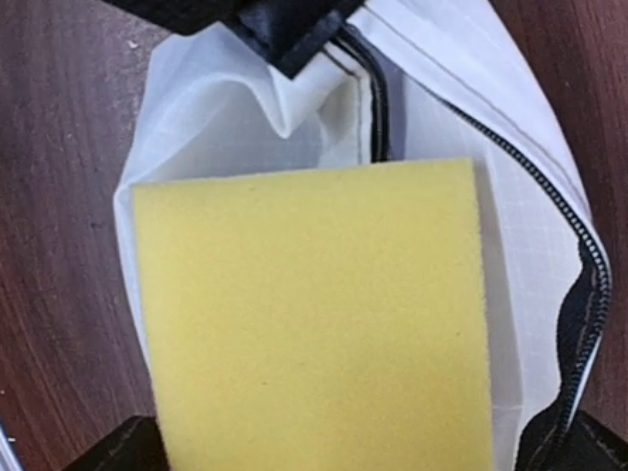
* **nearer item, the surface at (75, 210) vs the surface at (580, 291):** The surface at (580, 291).
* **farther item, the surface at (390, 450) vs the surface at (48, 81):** The surface at (48, 81).
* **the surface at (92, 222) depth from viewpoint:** 19.0 centimetres.
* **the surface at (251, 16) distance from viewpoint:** 8.8 centimetres.
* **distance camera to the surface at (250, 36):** 9.1 centimetres.
